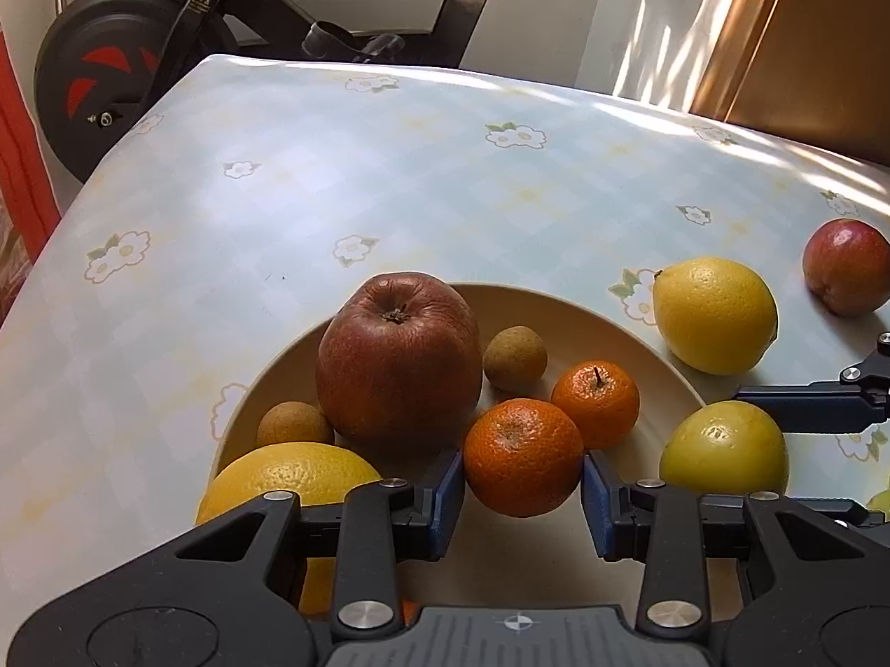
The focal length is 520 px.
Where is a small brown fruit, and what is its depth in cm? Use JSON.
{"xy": [286, 423], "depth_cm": 16.5}
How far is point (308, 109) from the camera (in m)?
0.345
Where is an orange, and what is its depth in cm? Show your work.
Pixel: (523, 451)
Opposite edges: (463, 457), (582, 457)
Apparent size = 582 − 463 = 119 px
Actual size ≈ 3.4 cm
Distance from the camera = focal length × actual size ÷ apparent size = 520 × 3.4 ÷ 119 = 14.9 cm
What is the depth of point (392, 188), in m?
0.300
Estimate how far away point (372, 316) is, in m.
0.167
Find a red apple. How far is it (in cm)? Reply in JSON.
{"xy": [850, 265], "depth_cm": 27.7}
